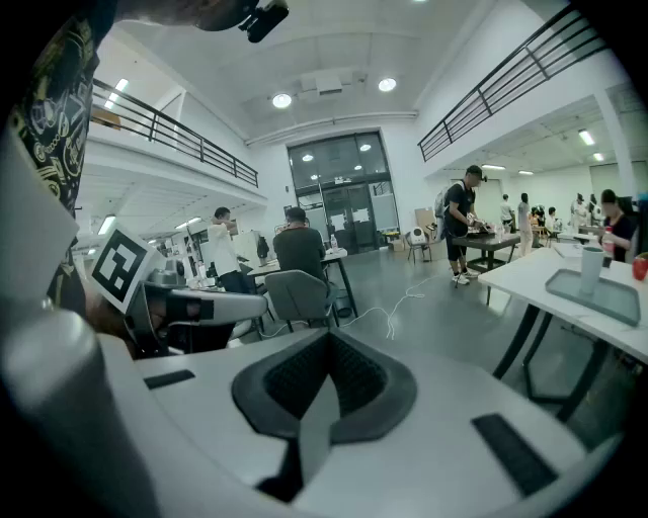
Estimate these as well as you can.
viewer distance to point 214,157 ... 2.86 m
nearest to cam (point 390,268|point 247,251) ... point 390,268
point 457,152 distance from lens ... 2.89 m
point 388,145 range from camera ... 4.64 m
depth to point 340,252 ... 1.78 m
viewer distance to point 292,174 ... 5.24 m
